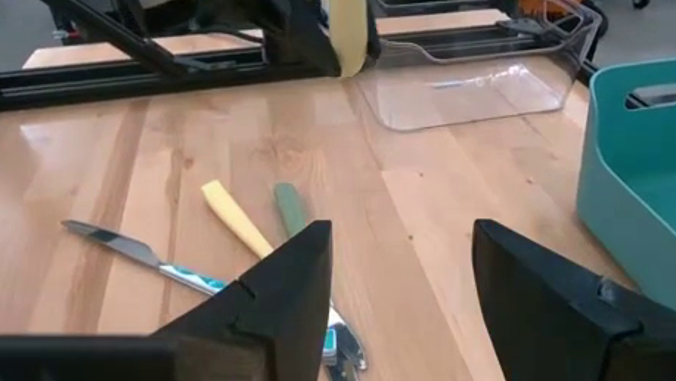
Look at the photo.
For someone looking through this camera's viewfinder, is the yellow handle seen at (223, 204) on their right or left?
Left.
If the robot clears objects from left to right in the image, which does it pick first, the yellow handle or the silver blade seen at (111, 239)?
The silver blade.
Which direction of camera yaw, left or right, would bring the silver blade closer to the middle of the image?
Left.
